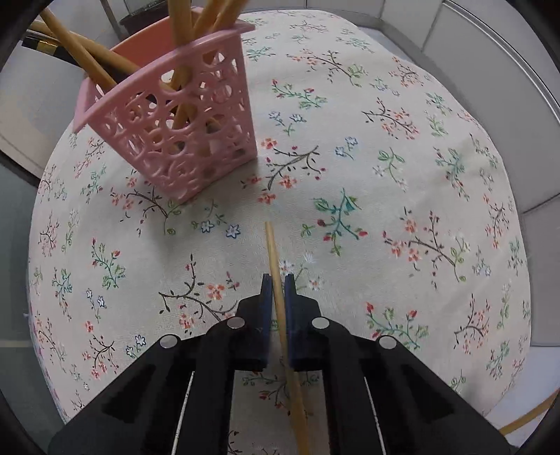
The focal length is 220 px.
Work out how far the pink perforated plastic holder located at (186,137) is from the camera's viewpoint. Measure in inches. 3.7 in
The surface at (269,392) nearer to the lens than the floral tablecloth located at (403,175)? yes
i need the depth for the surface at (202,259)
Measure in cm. 12.9 cm
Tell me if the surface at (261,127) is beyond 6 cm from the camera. yes
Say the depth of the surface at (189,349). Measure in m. 0.068 m
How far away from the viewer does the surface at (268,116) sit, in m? 0.158 m
